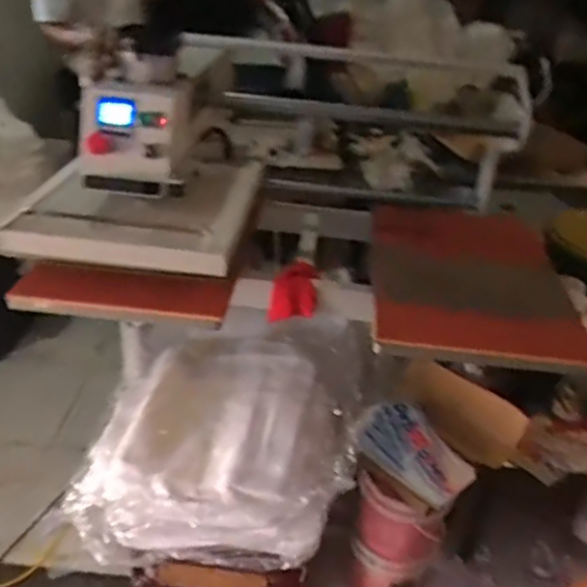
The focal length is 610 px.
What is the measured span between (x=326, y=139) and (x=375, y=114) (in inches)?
7.90

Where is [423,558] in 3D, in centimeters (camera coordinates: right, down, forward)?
(30.9, 63.1, 146.1)

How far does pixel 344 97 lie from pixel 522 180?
83.5 centimetres

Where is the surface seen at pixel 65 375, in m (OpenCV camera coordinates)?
(-0.862, 0.308, 2.316)

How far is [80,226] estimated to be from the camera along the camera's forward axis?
110.1 cm

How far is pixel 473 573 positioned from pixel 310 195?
1257 mm

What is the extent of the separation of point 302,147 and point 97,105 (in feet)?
3.38

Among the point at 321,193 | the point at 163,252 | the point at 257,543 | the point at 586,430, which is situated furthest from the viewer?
the point at 321,193

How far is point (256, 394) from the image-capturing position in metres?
1.44

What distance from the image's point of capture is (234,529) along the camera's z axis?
1248mm

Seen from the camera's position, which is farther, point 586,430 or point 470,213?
point 470,213

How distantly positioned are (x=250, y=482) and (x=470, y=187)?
55.58 inches

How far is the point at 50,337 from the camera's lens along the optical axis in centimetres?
228.4

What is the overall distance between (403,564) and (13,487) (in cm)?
109.4

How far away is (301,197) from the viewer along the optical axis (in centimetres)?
210.7

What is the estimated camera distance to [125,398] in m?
1.48

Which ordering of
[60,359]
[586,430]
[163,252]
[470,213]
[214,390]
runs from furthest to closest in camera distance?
[60,359] → [470,213] → [586,430] → [214,390] → [163,252]

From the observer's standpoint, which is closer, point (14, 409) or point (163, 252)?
point (163, 252)

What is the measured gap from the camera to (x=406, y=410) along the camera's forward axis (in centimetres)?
147.9

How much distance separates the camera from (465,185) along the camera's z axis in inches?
83.76

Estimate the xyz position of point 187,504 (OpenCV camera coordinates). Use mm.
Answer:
(-211, 420, 1222)

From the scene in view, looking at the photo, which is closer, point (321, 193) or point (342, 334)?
point (342, 334)

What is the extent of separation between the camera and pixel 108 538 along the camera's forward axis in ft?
4.36
